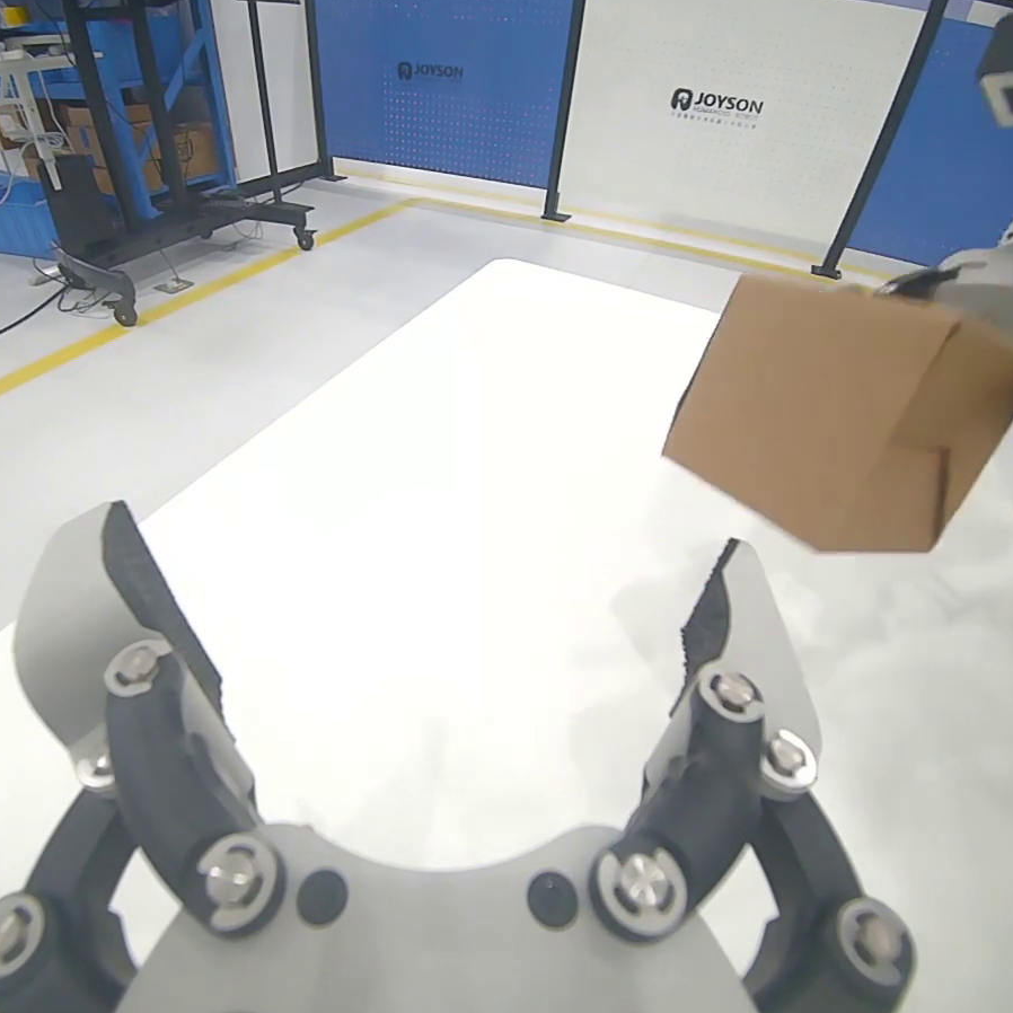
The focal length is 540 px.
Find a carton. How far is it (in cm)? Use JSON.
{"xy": [843, 422], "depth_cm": 17.8}
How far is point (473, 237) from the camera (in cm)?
271.7
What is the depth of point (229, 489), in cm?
38.0
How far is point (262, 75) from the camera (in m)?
2.565
